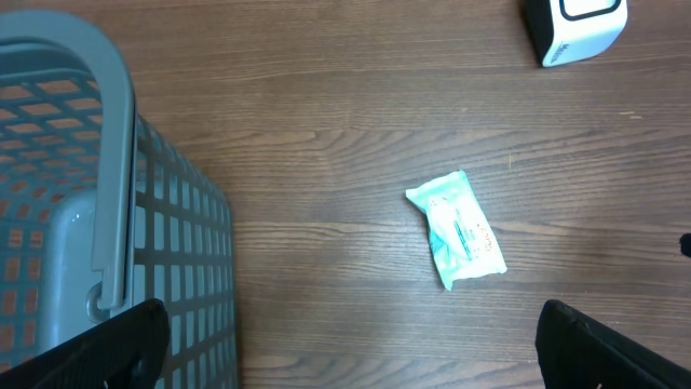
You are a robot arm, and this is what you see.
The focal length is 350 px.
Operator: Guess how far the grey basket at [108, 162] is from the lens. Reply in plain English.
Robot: Close to 0.177 metres.
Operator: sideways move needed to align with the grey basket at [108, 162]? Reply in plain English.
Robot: Estimate: 0.121 metres to the left.
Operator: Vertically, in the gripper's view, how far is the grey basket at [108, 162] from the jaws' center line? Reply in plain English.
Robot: 0.009 metres up relative to the gripper axis.
